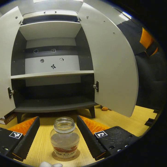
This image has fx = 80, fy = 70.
Give me the depth of the cardboard box located at x=8, y=118.
Answer: I'd say 23.4 centimetres.
What is the depth value of the cabinet located at x=51, y=74?
Answer: It's roughly 30.3 centimetres from the lens.
how far away is pixel x=77, y=33 from the camera in this shot
Answer: Its depth is about 53.4 centimetres.
Hey, which is nearer the camera, pixel x=13, y=37 or pixel x=100, y=114?
Answer: Looks like pixel x=13, y=37.
In this picture, how far from the camera is pixel x=100, y=79?
Answer: I'd say 37.1 centimetres.
How far does the camera sit from pixel x=37, y=70?
Answer: It's 50.4 centimetres away.
Taking 20 centimetres as the threshold, is pixel x=24, y=55 beyond it from the camera? (yes/no)
Answer: yes
dist the cabinet located at x=51, y=74 to pixel x=100, y=114?
Answer: Roughly 44.7 centimetres in a straight line.
